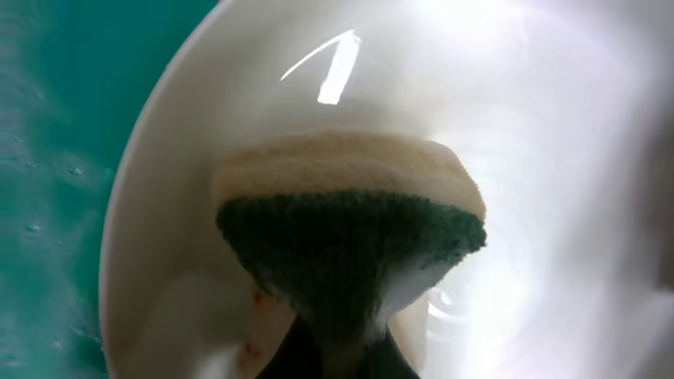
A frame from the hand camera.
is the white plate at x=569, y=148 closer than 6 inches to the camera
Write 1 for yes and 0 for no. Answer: 1
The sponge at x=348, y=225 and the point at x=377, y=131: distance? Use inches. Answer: Approx. 1.3 inches
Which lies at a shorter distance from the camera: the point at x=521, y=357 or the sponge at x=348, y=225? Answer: The sponge at x=348, y=225
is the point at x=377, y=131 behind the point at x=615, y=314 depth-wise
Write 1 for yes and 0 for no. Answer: 0
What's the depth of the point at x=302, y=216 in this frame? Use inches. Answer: Approx. 2.7 inches
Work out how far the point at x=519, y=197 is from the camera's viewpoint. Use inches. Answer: Approx. 3.9 inches
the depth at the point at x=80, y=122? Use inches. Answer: Approx. 3.3 inches
